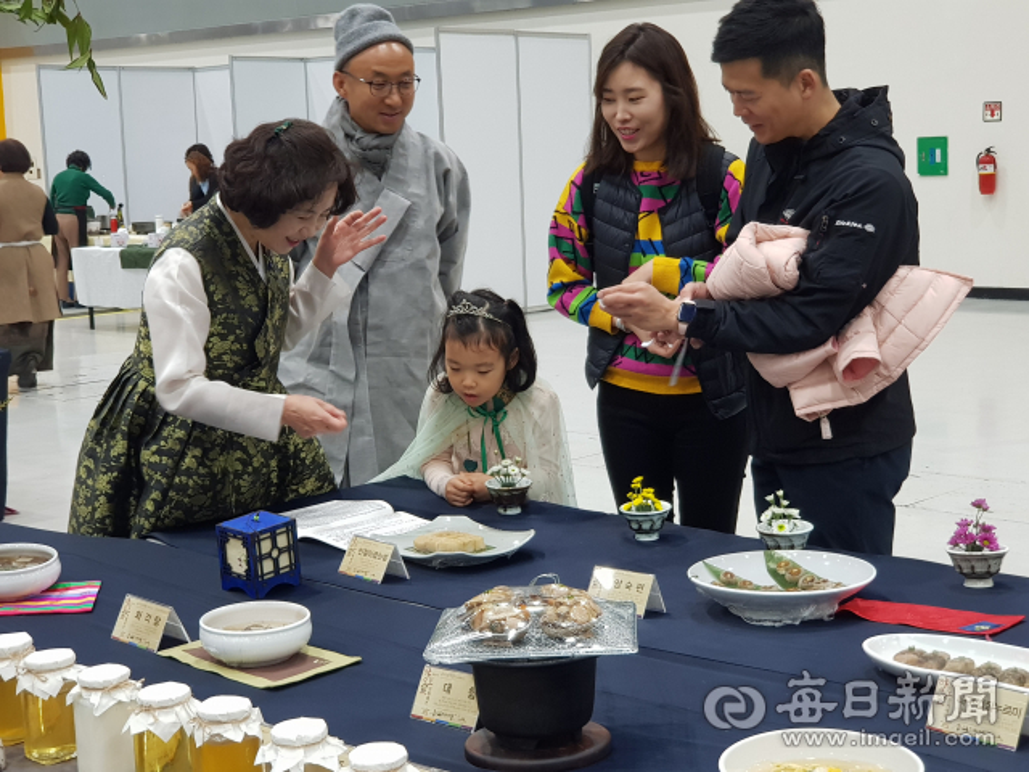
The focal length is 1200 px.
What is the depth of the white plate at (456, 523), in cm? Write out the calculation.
Edge pixels: (371, 535), (534, 535)
Actual span ≈ 27.1 cm
Span in pixels = 534 − 371 = 163 px
Depth = focal length × actual span ÷ span in pixels = 1200 × 27.1 ÷ 163 = 199.5 cm
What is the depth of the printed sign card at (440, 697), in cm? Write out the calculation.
Edge pixels: (414, 696), (478, 710)
Actual span ≈ 7.2 cm
Span in pixels = √((478 − 414)² + (710 − 696)²) = 66 px
Depth = focal length × actual span ÷ span in pixels = 1200 × 7.2 ÷ 66 = 130.9 cm
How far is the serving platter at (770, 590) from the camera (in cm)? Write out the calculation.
Edge pixels: (687, 574), (876, 574)
Actual span ≈ 26.1 cm
Span in pixels = 876 − 687 = 189 px
Depth = focal length × actual span ÷ span in pixels = 1200 × 26.1 ÷ 189 = 165.7 cm
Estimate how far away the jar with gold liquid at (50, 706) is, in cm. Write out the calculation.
Edge pixels: (52, 648), (41, 763)
Actual span ≈ 12.8 cm
Span in pixels = √((52 − 41)² + (763 − 648)²) = 116 px
Depth = focal length × actual span ÷ span in pixels = 1200 × 12.8 ÷ 116 = 132.4 cm
